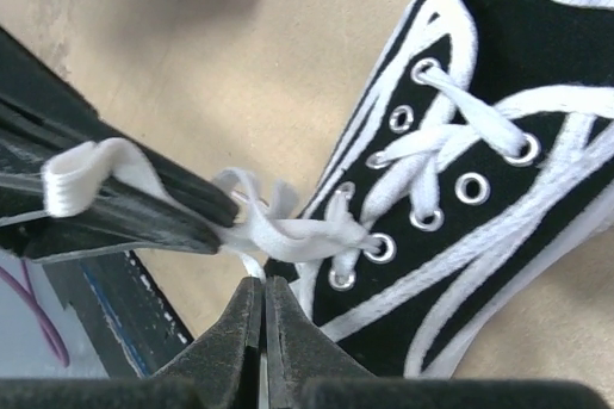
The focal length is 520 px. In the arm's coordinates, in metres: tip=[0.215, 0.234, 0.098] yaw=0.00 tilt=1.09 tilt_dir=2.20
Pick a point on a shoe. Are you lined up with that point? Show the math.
Shoe: at (570, 66)
Where the gripper would land if it went straight down: (326, 274)
Offset right in the image: about 0.063 m
Offset up in the image: about 0.059 m
Image right, in the arm's axes = (cos(yaw), sin(yaw)) = (cos(0.00), sin(0.00)) = (1.000, 0.000)
Image up, in the arm's axes = (-sin(yaw), cos(yaw)) = (0.000, 1.000)
Move = offset right * image right + offset up * image up = 0.063 * (1.000, 0.000) + 0.059 * (0.000, 1.000) = (0.063, 0.059) m
Goal = tip + move = (0.215, 0.234) + (0.063, 0.059) = (0.278, 0.293) m
Distance to move = sqrt(0.063^2 + 0.059^2) = 0.086 m
Lined up (within 0.02 m)? 0.086 >= 0.02, so no
